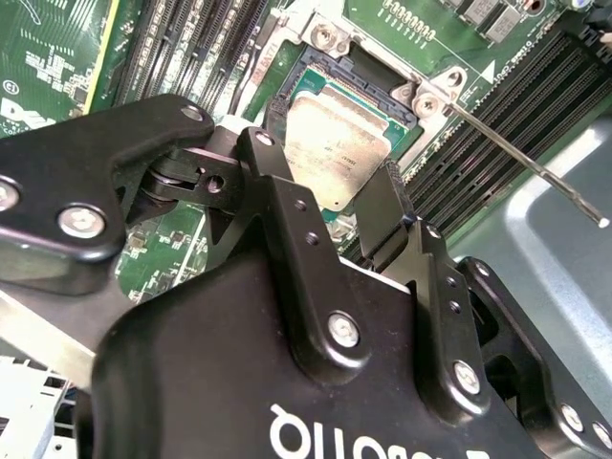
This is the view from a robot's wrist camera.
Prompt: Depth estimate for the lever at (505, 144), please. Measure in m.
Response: Depth: 0.118 m.

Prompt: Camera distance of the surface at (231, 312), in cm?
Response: It's 6.7 cm away.

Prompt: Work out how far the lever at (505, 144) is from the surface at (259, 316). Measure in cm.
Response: Looks like 9.6 cm.

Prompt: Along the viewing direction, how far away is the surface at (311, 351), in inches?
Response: Close to 2.5 in.

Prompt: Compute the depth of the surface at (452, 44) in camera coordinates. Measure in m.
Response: I'd say 0.134 m.

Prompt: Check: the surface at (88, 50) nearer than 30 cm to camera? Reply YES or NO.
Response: YES

